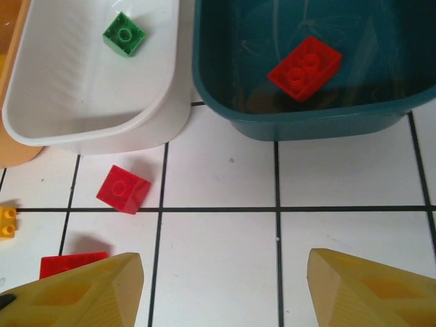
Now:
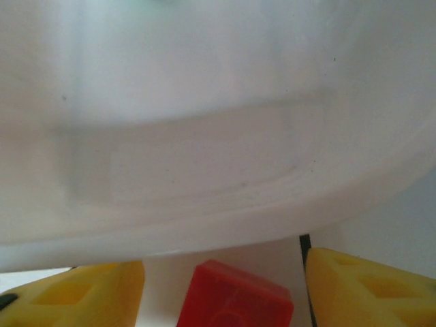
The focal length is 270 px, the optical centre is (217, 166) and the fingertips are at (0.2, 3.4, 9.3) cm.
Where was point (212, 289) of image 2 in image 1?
[116, 174]
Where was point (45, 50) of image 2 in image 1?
[77, 79]
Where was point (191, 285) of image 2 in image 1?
[109, 172]
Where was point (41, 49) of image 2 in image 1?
[77, 77]
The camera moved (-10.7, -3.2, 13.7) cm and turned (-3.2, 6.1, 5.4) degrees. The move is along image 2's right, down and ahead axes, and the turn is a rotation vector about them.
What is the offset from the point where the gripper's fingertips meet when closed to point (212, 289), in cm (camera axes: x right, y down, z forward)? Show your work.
Match in image 1: (116, 174)
Lens distortion: small
Corrected for the turn = (116, 174) rotated by (3.2, -6.1, -5.4) degrees = (82, 170)
Shift in x = 82 − 212 = -130 px
Pixels from centre = 82 − 217 = -135 px
Depth = (focal length × move right − pixels from centre × move ahead) ÷ shift = (270 × (-10.7) − (-135) × 13.7) ÷ (-130) = (-2889 − (-1849.5)) ÷ (-130) = -1039.5 ÷ (-130) = 8.0 cm
Right of the camera = (x − centre x) × depth ÷ focal length = (212 − 217) × 8.0 ÷ 270 = -0.1 cm
Down from the camera = (y − centre y) × depth ÷ focal length = (289 − 166) × 8.0 ÷ 270 = 3.6 cm
Offset = (right, down, depth) − fingertips = (-0.1, 3.6, 8.0) − (0.2, 3.4, 9.3) = (-0.3, 0.2, -1.3) cm
Between the fingers? yes
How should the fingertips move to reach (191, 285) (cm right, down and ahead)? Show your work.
Match in image 1: (109, 172)
Lens distortion: small
Corrected for the turn = (109, 172) rotated by (3.2, -6.1, -5.4) degrees = (75, 169)
Shift in x = 75 − 191 = -116 px
Pixels from centre = 75 − 217 = -142 px
Depth = (focal length × move right − pixels from centre × move ahead) ÷ shift = (270 × (-10.7) − (-142) × 13.7) ÷ (-116) = (-2889 − (-1945.4)) ÷ (-116) = -943.6 ÷ (-116) = 8.1 cm
Right of the camera = (x − centre x) × depth ÷ focal length = (191 − 217) × 8.1 ÷ 270 = -0.8 cm
Down from the camera = (y − centre y) × depth ÷ focal length = (285 − 166) × 8.1 ÷ 270 = 3.6 cm
Offset = (right, down, depth) − fingertips = (-0.8, 3.6, 8.1) − (0.2, 3.4, 9.3) = (-1.0, 0.2, -1.2) cm
Between the fingers? yes
